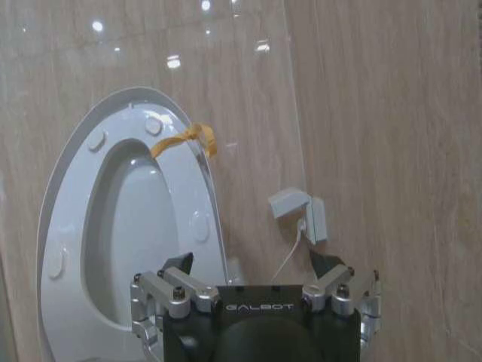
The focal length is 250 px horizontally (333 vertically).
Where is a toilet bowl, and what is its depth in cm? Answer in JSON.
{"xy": [123, 210], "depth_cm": 56.7}
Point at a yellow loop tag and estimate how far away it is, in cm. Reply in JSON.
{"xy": [201, 132], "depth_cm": 49.3}
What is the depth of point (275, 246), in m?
0.82
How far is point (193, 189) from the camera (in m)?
0.51
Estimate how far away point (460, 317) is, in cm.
29.5
